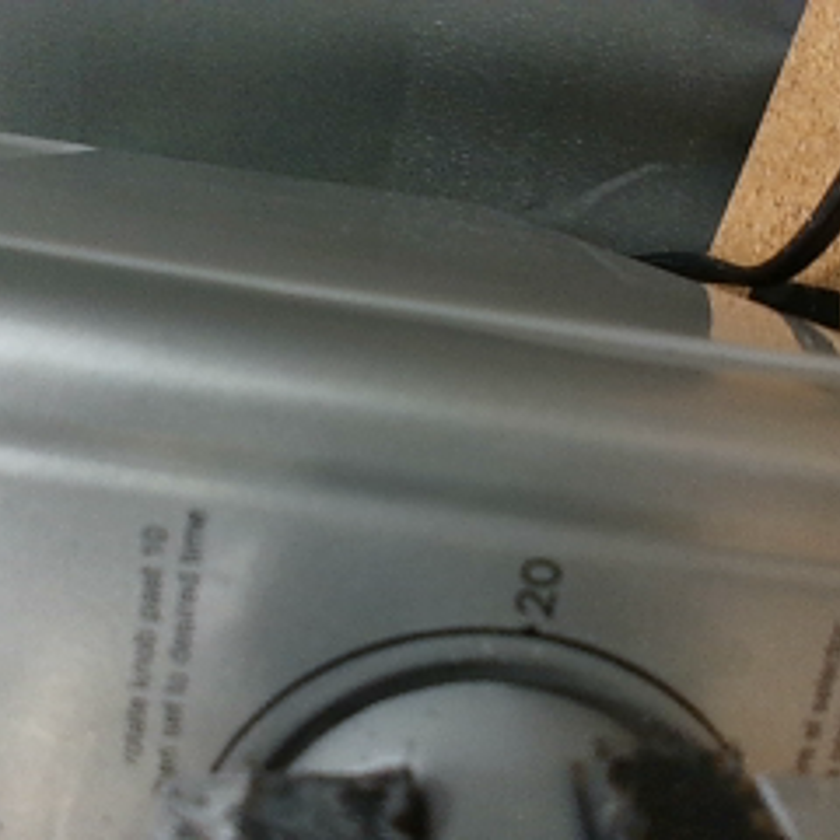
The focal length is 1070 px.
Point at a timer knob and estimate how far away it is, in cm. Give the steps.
Pixel: (474, 719)
Edges: (295, 761), (572, 761)
Apparent size = 572 − 295 = 277 px
Real size ≈ 1.9 cm
Distance from the camera = focal length × real size ÷ apparent size = 1070 × 1.9 ÷ 277 = 7.3 cm
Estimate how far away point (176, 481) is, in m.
0.070
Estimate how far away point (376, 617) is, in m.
0.073
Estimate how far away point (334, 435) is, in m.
0.070
